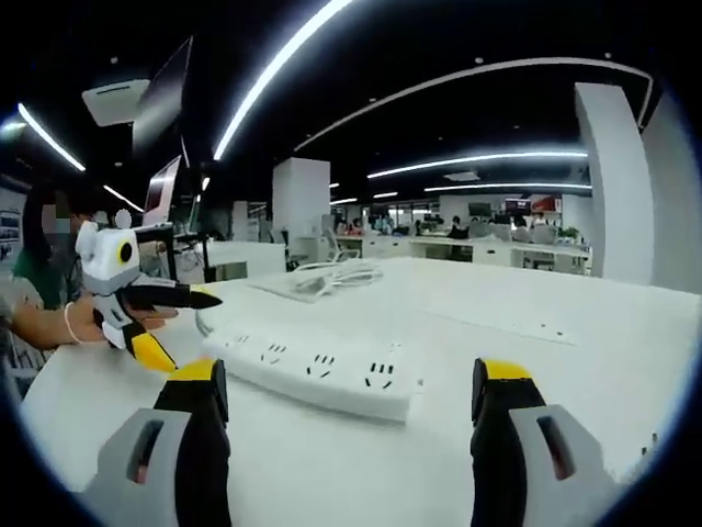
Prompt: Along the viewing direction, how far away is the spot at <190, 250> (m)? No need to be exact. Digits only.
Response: 1.6

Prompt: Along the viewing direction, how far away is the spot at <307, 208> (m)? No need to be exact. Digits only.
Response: 4.6

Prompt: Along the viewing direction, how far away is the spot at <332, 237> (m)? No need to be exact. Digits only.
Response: 3.6

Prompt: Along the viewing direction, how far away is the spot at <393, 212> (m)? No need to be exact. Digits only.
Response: 5.1

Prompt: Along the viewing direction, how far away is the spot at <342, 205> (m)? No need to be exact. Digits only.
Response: 5.4

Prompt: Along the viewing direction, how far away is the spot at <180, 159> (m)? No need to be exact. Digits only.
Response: 0.6

